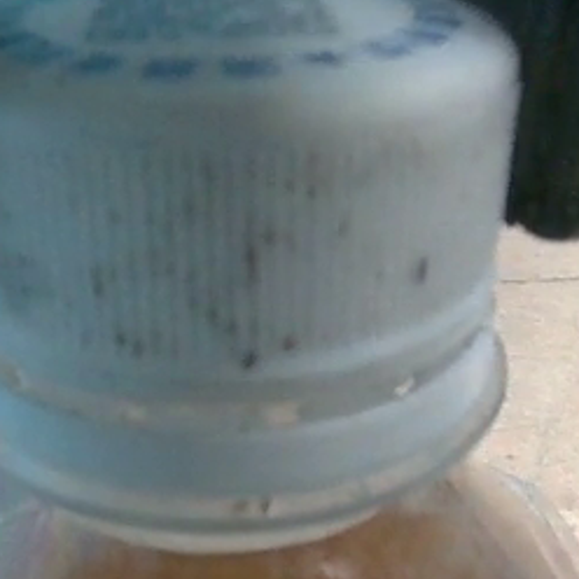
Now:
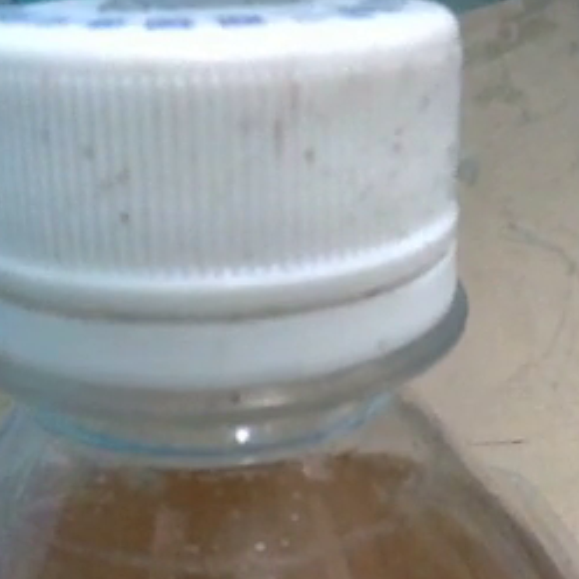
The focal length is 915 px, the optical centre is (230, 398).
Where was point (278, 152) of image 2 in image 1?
moved
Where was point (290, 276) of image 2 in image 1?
moved
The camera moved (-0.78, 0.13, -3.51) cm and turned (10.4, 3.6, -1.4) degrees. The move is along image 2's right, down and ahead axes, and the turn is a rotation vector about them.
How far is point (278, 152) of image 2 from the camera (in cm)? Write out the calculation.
Match in image 1: it moved, so can't triangulate
Depth by eye: about 4.1 cm
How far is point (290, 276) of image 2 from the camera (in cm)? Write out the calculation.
Match in image 1: it moved, so can't triangulate
Depth by eye: about 4.4 cm
